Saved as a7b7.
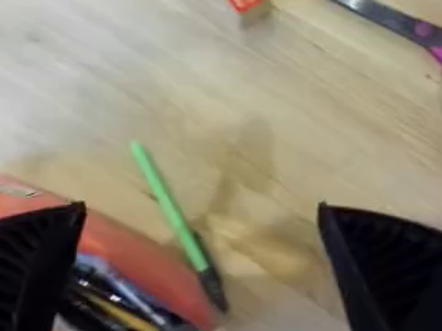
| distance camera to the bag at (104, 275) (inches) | 14 |
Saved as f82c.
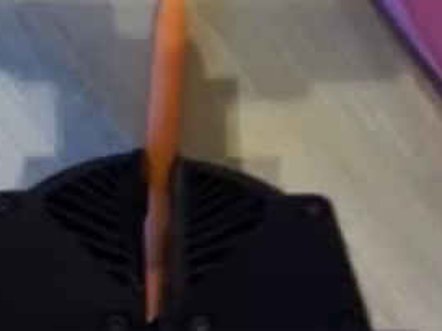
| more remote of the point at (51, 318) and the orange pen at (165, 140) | orange pen at (165, 140) |
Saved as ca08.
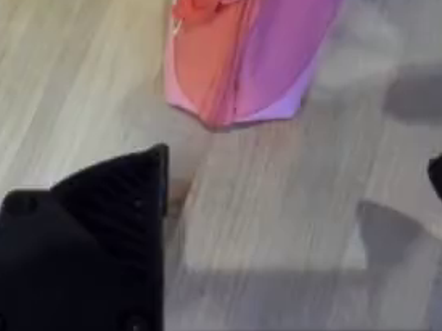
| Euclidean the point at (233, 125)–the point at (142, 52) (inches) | 3 |
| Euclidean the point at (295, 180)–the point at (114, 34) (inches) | 6 |
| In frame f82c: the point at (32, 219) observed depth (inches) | 6 |
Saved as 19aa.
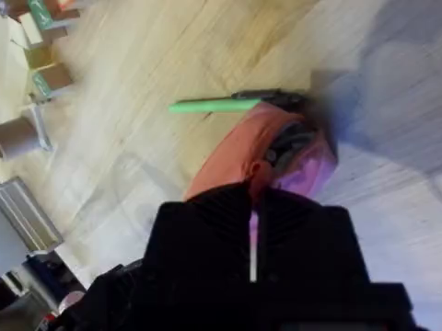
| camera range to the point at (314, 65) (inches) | 9 |
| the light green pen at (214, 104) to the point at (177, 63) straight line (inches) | 2 |
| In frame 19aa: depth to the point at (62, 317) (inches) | 14 |
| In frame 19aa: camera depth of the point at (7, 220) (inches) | 34 |
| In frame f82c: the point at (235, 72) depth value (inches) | 8 |
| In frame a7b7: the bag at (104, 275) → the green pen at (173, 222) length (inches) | 3 |
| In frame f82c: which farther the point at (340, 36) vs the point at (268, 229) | point at (340, 36) |
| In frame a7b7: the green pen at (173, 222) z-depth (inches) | 16 |
